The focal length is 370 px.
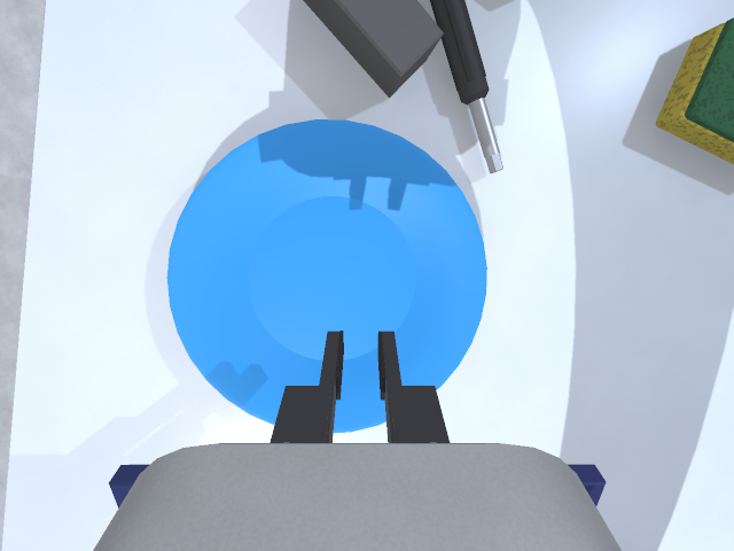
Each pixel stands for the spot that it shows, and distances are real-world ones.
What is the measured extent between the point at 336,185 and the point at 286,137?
38 millimetres

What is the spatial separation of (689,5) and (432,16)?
0.17 m

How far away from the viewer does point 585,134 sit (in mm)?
238

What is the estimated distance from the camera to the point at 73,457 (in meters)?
0.23

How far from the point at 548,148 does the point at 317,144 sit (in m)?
0.15

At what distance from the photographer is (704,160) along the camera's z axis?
0.25 meters

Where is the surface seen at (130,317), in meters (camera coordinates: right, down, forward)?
(-0.141, 0.025, 0.222)

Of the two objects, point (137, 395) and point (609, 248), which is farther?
point (609, 248)

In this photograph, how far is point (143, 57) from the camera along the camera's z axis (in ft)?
0.67

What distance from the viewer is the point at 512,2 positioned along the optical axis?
0.22 meters

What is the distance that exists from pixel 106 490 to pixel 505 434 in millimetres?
265

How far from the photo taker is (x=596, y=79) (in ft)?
0.77

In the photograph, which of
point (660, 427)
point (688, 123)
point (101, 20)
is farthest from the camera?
point (660, 427)

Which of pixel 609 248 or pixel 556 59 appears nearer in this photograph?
pixel 556 59

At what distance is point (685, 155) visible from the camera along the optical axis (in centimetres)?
24.8

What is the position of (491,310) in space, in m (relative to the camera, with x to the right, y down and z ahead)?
(0.083, 0.023, 0.248)

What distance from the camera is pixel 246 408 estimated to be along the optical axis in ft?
0.71

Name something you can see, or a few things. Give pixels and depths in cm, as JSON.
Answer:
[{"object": "plate", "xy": [325, 265], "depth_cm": 22.7}, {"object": "block", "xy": [382, 36], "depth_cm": 18.2}, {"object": "screwdriver", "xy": [468, 71], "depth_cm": 20.7}]
